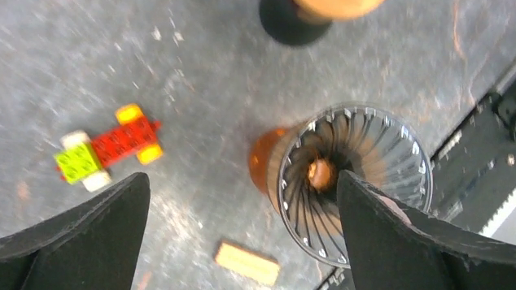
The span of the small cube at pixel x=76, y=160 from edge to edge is 4 cm.
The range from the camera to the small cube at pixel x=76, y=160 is 35 cm.
